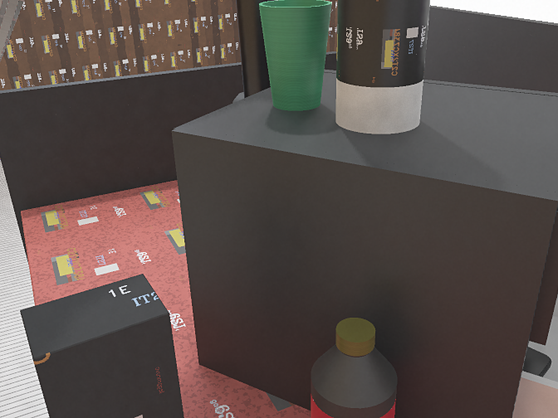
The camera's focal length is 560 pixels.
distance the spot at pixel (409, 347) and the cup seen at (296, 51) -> 28.1 centimetres
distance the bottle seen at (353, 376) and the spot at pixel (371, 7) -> 28.4 centimetres
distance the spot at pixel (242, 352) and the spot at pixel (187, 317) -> 14.5 centimetres
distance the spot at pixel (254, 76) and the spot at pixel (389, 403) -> 54.3 centimetres
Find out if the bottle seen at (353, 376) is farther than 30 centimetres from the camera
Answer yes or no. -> Yes
